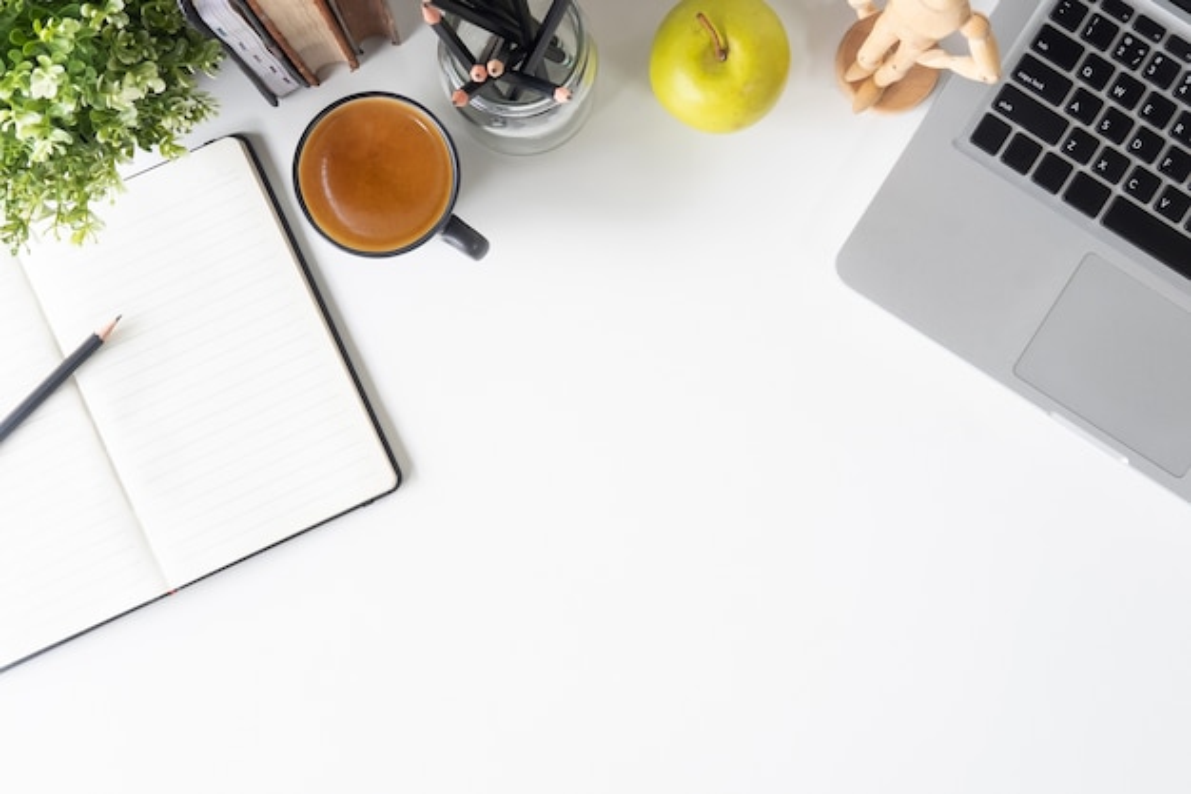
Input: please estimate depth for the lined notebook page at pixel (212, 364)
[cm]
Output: About 85.2 centimetres from the camera.
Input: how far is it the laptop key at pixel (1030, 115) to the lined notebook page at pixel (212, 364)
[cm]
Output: Around 43.3 centimetres.
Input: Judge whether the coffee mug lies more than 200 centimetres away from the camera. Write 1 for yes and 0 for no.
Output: 0
